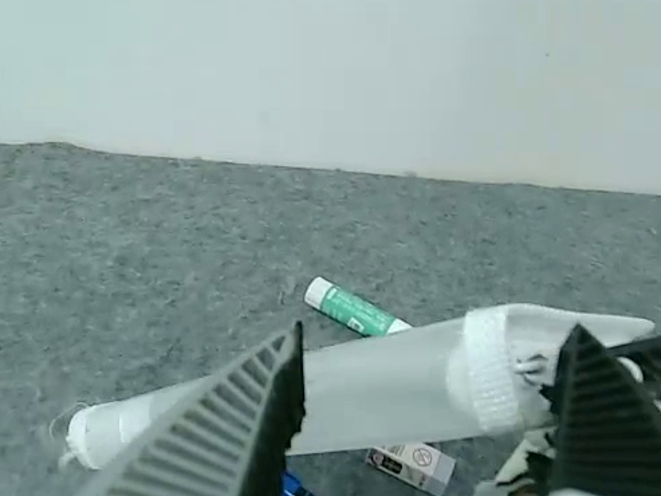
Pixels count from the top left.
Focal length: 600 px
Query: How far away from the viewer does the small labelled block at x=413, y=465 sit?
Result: 28.8 cm.
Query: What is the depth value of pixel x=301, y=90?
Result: 50.7 cm.
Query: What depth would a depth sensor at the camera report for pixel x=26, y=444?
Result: 27.9 cm.
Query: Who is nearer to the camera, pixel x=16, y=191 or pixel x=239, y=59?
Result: Pixel x=16, y=191.
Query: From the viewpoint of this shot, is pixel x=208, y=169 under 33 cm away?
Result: No.
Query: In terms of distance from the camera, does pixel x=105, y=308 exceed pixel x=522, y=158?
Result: No.
